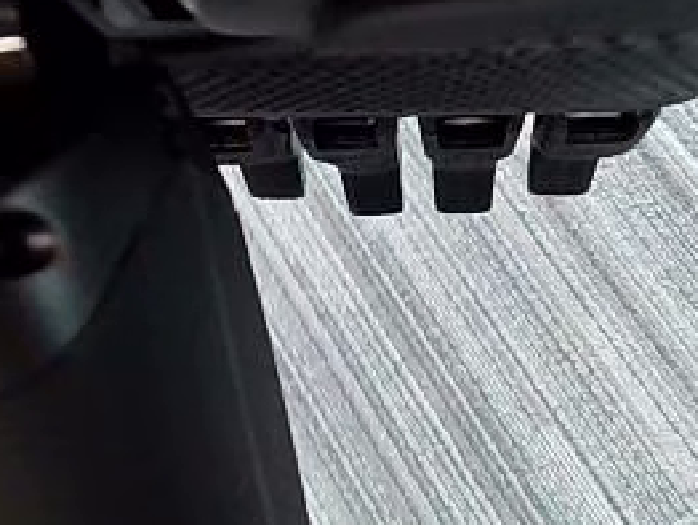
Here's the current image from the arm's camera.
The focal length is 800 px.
The spot at column 683, row 83 lies at roughly 0.08 meters from the camera.
The depth of the spot at column 467, row 249 minus the depth of the spot at column 438, row 107 comes out to 0.57 meters.
A string stretched from the spot at column 526, row 67 to the spot at column 688, row 307 would measure 0.56 meters.
From the viewpoint of this photo, the spot at column 678, row 350 is 0.57 meters away.
In camera coordinates, the spot at column 656, row 262 has a depth of 0.59 meters.
